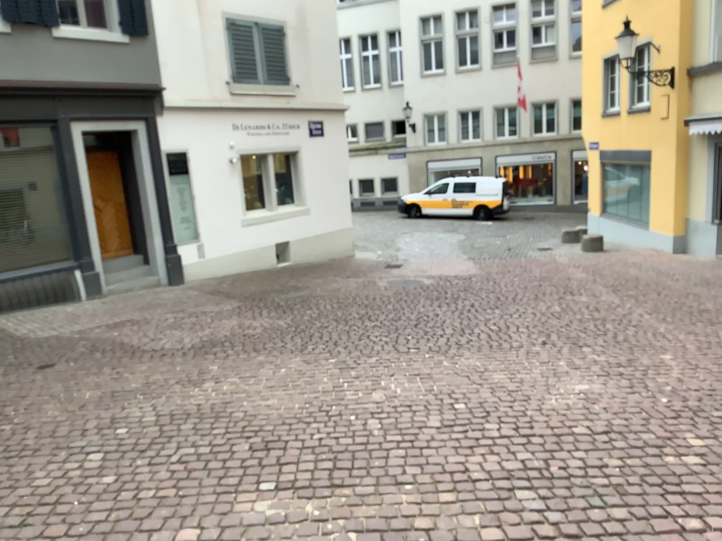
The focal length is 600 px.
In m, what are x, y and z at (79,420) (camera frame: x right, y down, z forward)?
(-1.98, 1.07, 4.28)

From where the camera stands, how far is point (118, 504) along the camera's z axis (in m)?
2.98

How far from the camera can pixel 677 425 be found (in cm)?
376

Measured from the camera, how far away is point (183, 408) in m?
4.43

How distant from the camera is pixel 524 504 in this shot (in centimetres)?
286

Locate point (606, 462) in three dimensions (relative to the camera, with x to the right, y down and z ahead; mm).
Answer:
(1382, 1052, 3275)

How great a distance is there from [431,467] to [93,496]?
5.85 feet

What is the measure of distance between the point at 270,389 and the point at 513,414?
1942mm

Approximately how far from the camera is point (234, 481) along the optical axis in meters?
3.18

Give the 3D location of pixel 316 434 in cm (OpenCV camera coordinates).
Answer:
(-25, 104, 381)

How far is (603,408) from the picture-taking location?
409 cm

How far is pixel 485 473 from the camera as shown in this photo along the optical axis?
3184mm

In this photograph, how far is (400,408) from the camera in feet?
13.8

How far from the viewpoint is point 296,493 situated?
303 cm
